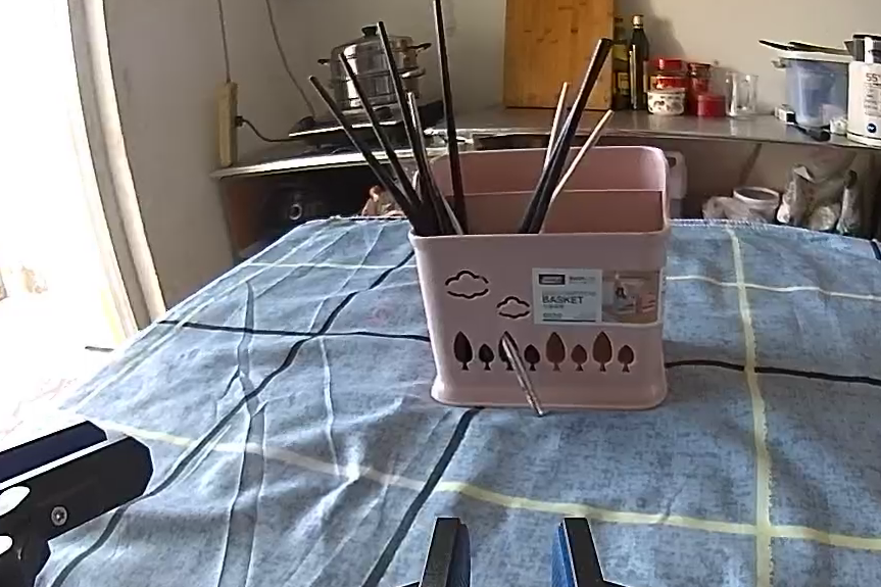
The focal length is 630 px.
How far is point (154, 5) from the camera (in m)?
1.19
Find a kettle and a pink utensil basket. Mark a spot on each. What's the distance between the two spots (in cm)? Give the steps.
Kettle: pixel (880, 61), depth: about 99.1 cm
Pink utensil basket: pixel (574, 292), depth: about 34.7 cm
Offset across the image: about 94.1 cm
Depth offset = 99.1 - 34.7 = 64.4 cm
Distance = sqrt(offset across the image^2 + depth offset^2) = sqrt(94.1^2 + 64.4^2) = 114.0 cm
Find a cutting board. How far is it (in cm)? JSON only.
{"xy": [557, 2], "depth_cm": 147.6}
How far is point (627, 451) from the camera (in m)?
0.34
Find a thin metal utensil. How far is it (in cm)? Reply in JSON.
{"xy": [455, 167], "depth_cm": 36.1}
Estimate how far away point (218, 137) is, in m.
1.50
